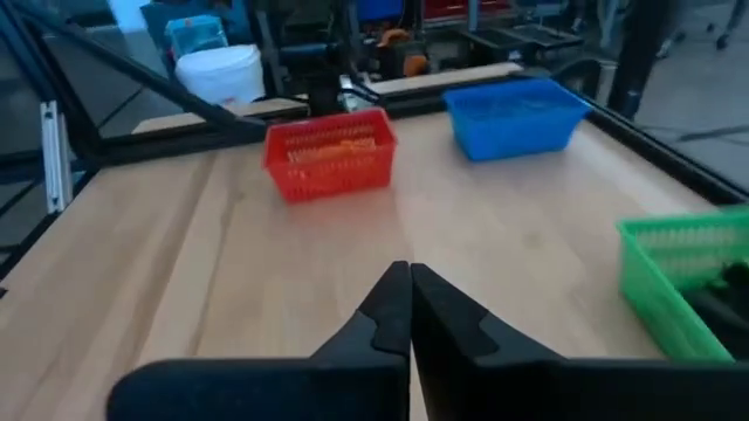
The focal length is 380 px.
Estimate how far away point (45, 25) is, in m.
0.450
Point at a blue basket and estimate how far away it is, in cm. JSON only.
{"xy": [519, 103], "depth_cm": 53.1}
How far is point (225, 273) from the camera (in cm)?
36.2
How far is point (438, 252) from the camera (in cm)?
35.7
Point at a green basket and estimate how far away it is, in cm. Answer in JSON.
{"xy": [680, 249], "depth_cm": 29.1}
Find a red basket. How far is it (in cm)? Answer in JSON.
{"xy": [334, 138], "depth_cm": 51.1}
